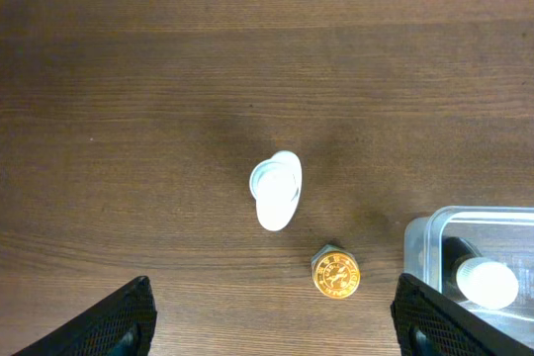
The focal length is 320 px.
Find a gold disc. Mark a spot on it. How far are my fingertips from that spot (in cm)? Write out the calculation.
Where the fingertips would meet: pixel (273, 292), depth ≈ 9.5 cm
Gold disc: pixel (336, 270), depth ≈ 27.4 cm
Ahead = object depth - fingertip depth = 27.4 - 9.5 = 17.9 cm
Right of the fingertips ≈ 5.2 cm
Down from the fingertips ≈ 4.5 cm
Total distance = √(ahead² + right² + down²) = √(17.9² + 5.2² + 4.5²) = 19.2 cm
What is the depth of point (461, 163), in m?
0.325
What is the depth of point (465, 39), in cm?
34.4
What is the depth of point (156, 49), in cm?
37.4
